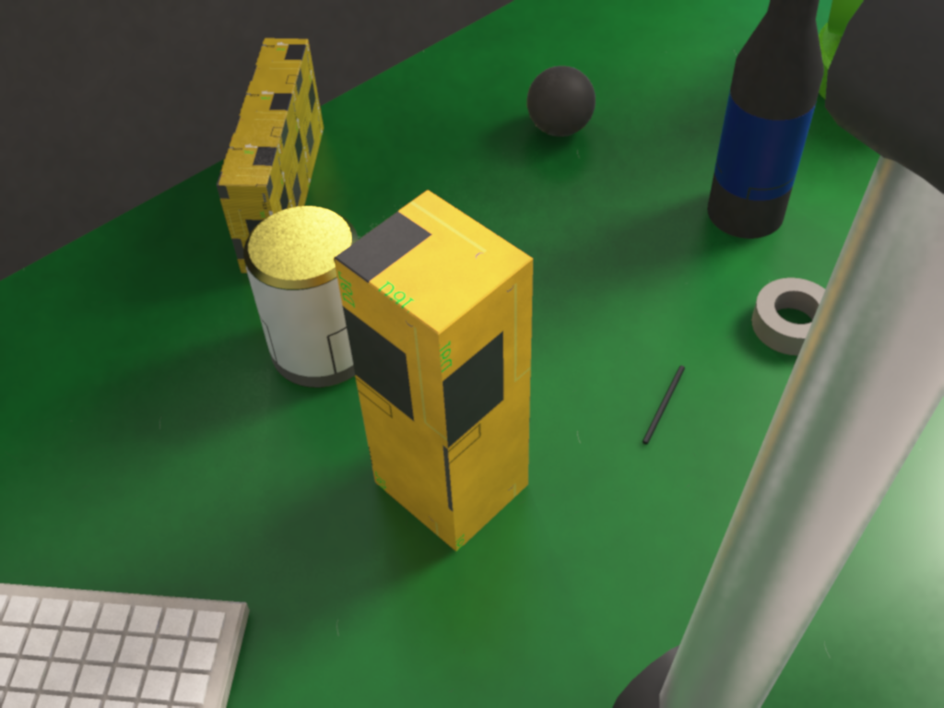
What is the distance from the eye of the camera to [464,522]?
650mm

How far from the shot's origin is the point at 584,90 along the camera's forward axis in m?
0.874

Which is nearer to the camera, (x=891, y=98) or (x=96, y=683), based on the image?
(x=891, y=98)

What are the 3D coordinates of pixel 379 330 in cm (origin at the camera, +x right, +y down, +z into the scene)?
(-4.7, -1.2, 54.9)

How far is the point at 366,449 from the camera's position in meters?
0.718

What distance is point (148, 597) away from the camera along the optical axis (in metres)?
0.639

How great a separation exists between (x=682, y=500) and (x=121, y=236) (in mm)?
483

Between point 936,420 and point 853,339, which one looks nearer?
point 853,339

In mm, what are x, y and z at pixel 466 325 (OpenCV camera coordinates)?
(-3, -14, 518)

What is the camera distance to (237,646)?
2.048ft

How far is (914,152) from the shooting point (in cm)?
23.2

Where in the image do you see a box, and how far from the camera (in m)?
(442, 362), 0.520 m

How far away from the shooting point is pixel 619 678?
0.614 m

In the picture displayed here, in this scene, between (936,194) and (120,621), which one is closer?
(936,194)

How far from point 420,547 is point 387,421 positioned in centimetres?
9.8

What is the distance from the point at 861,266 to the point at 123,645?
501mm

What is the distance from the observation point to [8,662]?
61.3 centimetres

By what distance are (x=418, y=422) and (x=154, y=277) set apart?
33.4 cm
